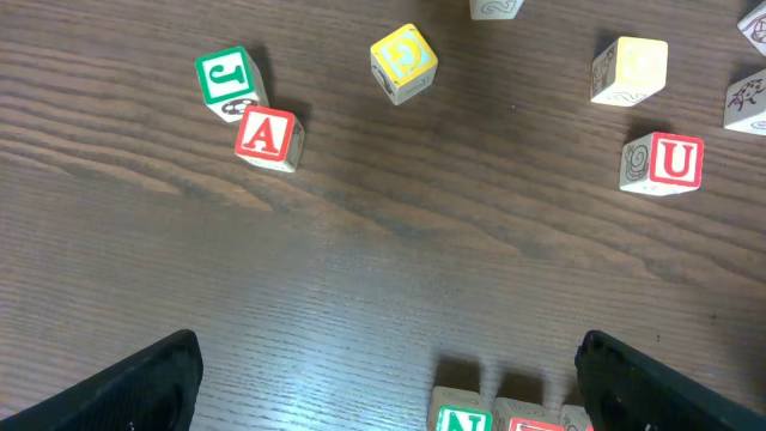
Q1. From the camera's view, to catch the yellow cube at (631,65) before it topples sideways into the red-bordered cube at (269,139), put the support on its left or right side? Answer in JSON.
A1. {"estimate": "left"}

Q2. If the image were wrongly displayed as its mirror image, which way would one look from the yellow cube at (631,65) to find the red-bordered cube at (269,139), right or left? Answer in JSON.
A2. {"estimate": "right"}

